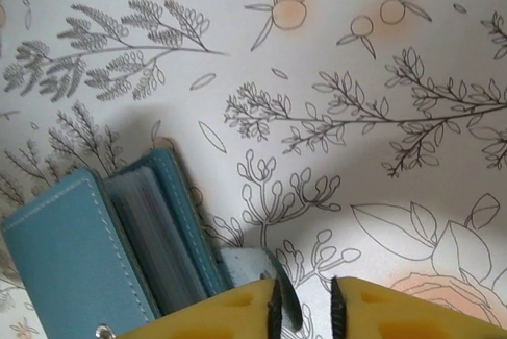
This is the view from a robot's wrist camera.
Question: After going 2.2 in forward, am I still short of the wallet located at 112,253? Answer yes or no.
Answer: No

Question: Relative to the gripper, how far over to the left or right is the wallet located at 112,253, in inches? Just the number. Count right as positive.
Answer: -2

